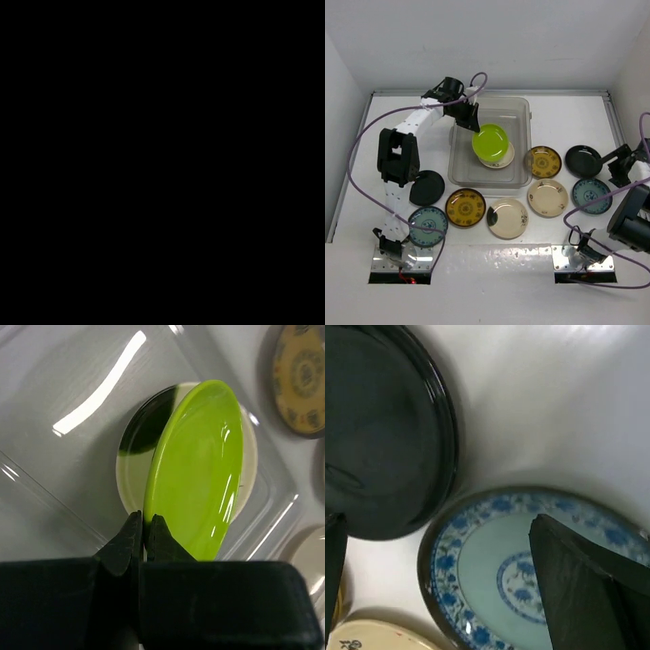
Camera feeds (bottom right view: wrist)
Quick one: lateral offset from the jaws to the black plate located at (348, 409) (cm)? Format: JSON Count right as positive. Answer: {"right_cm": -5.6}
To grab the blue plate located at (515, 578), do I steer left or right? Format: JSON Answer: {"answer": "right"}
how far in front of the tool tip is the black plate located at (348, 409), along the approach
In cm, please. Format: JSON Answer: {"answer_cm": 9.7}
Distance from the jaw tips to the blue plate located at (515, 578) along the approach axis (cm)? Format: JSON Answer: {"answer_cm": 1.6}
